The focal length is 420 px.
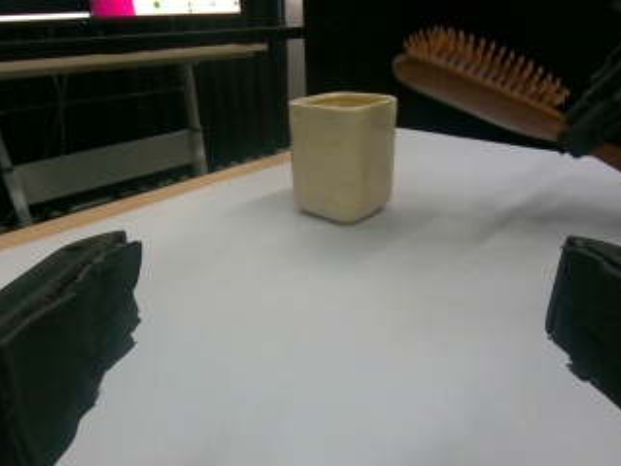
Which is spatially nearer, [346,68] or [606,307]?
[606,307]

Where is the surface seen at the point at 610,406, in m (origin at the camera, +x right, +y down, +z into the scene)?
(0.147, 0.085, 0.209)

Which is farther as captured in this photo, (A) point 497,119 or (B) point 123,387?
(A) point 497,119

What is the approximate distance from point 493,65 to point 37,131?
1847 millimetres

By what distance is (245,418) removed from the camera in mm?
207

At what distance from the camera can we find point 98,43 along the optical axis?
1017 millimetres

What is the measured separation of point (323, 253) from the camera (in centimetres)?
35.7

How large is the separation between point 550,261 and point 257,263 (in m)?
0.23

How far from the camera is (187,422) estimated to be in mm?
205

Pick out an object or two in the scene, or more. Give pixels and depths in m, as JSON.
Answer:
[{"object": "cup", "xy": [342, 152], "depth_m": 0.369}, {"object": "hairbrush", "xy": [490, 82], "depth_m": 0.311}]

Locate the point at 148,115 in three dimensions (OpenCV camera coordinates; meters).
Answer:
(-0.760, -0.551, 1.952)

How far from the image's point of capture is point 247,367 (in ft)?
0.78

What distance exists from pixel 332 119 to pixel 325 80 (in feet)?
4.40

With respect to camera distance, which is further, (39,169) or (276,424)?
(39,169)

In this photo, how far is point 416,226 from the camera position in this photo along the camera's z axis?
1.307ft

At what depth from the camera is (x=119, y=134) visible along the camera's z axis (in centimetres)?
189.6

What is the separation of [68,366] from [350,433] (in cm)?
15.9

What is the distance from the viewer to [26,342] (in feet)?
0.20
